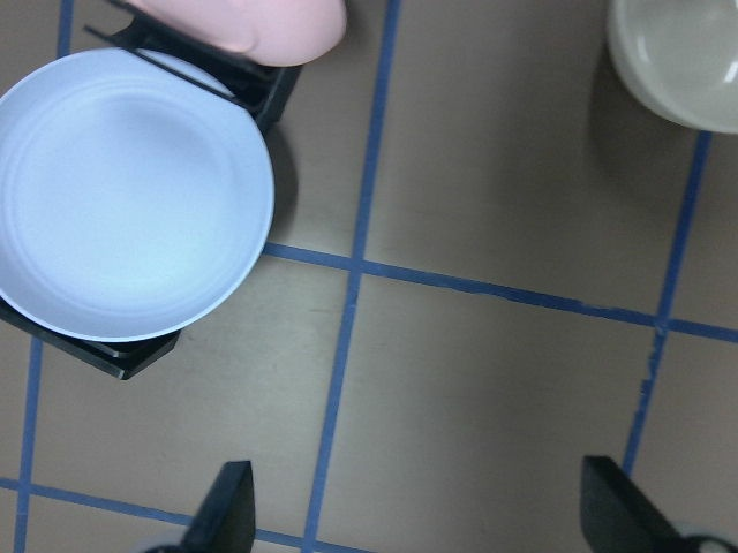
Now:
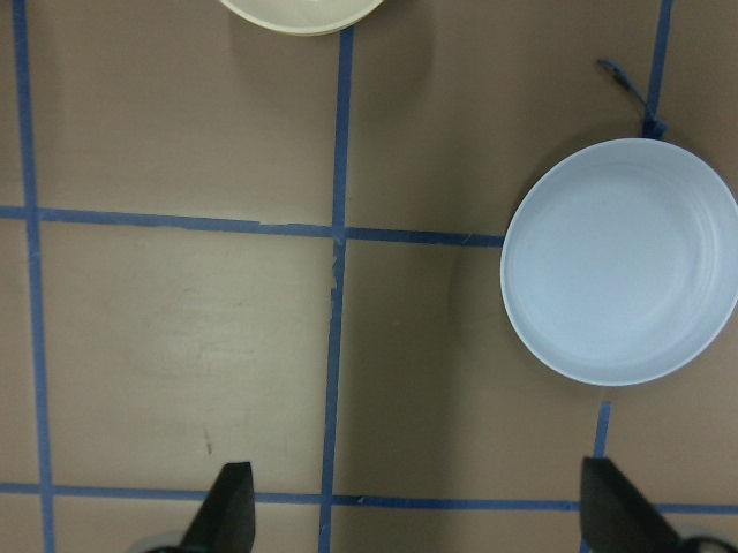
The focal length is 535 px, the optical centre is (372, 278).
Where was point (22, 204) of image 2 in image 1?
[349, 256]
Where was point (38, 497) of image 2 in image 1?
[299, 546]
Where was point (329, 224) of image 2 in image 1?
[653, 313]
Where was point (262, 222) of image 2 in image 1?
[585, 303]
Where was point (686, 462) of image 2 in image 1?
out of view
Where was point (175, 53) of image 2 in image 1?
[533, 126]
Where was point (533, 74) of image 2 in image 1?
out of view
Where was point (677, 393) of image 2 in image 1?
out of view
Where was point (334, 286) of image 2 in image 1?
[648, 378]
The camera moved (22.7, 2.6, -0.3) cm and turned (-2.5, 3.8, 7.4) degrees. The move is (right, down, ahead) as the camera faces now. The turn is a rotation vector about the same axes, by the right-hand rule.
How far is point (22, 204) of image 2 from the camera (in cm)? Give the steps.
Same point in image 1: (349, 256)
Lens distortion: small
With the camera's turn undone = (349, 256) rotated by (2.5, -3.8, -7.4) degrees = (309, 238)
Parallax in x = 309 - 22 = 287 px
Pixels from centre = 309 - 372 = -63 px
Depth = (focal length * move right - pixels from centre * move ahead) / parallax = (535 * 22.7 - (-63) * (-0.3)) / 287 = (12144.5 - 18.9) / 287 = 12125.6 / 287 = 42.2 cm
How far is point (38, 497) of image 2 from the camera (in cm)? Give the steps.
Same point in image 1: (299, 546)
Lens distortion: small
With the camera's turn undone = (299, 546) rotated by (2.5, -3.8, -7.4) degrees = (298, 529)
Parallax in x = 298 - 38 = 260 px
Pixels from centre = 298 - 372 = -74 px
Depth = (focal length * move right - pixels from centre * move ahead) / parallax = (535 * 22.7 - (-74) * (-0.3)) / 260 = (12144.5 - 22.2) / 260 = 12122.3 / 260 = 46.6 cm
